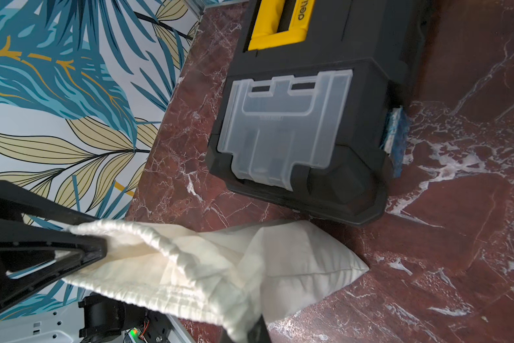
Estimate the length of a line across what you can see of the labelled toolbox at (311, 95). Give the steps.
Actual size ≈ 18.1 cm
Opposite edges: (227, 78), (394, 112)
Apparent size = √((394 - 227)² + (112 - 78)²) = 170 px
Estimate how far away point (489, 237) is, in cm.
25.0
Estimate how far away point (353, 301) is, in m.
0.312
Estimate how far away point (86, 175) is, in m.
0.633
